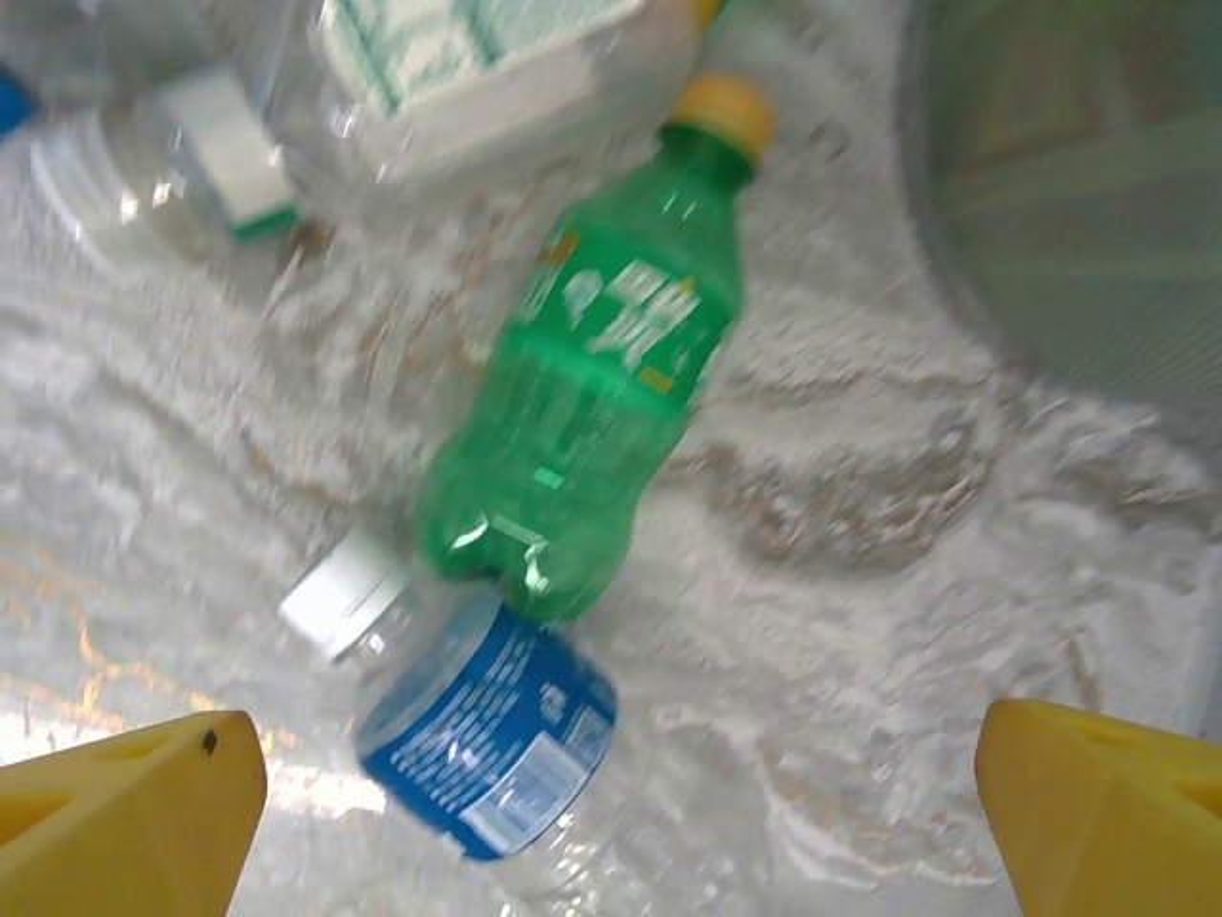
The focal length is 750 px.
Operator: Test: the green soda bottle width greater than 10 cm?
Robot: nope
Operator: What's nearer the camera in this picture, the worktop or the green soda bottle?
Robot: green soda bottle
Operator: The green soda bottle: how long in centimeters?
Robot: 15.4
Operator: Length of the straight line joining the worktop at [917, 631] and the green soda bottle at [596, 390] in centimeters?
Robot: 17.6
